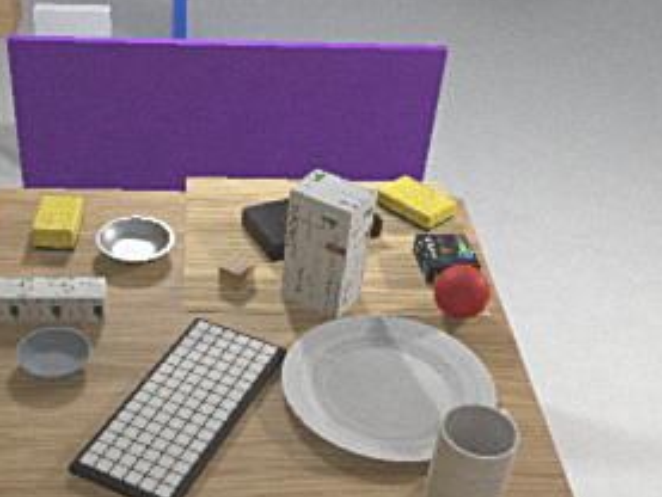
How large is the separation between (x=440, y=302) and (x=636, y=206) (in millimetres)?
1701

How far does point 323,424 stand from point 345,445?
4.2 cm

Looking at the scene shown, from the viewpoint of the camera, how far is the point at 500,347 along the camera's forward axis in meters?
1.305

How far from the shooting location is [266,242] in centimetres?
141.0

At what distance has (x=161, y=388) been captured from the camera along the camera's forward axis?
114.7 centimetres

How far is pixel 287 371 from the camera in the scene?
1200 millimetres

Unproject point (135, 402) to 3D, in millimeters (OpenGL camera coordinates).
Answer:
(-230, -181, -1122)

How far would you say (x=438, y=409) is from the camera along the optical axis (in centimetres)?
118.9

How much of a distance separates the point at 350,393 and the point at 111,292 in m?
0.365

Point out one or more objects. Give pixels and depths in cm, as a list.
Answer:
- box (326,242): 126.2 cm
- bowl (53,352): 119.7 cm
- keyboard (178,416): 111.3 cm
- sponge (58,223): 137.4 cm

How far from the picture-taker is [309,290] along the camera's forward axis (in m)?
1.316

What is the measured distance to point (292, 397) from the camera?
116.2cm

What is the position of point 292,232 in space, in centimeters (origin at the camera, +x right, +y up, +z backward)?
(-5.1, 2.0, -128.4)

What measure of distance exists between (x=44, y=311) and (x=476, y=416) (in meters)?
0.569

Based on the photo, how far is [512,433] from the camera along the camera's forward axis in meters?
1.029
